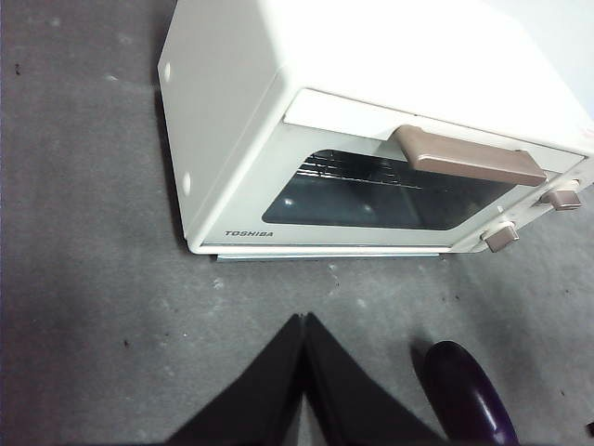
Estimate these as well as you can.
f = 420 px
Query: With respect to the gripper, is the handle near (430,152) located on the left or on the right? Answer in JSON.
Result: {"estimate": "right"}
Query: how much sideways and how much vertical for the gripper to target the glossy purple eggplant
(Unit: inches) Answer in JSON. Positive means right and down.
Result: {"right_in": 5.3, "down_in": 7.6}
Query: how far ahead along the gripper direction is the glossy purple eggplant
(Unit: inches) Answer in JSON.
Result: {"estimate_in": 6.9}
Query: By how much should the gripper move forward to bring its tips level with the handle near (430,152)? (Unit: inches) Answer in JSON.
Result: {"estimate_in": 5.4}
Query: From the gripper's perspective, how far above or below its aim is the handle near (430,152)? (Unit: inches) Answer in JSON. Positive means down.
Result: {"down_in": -0.9}
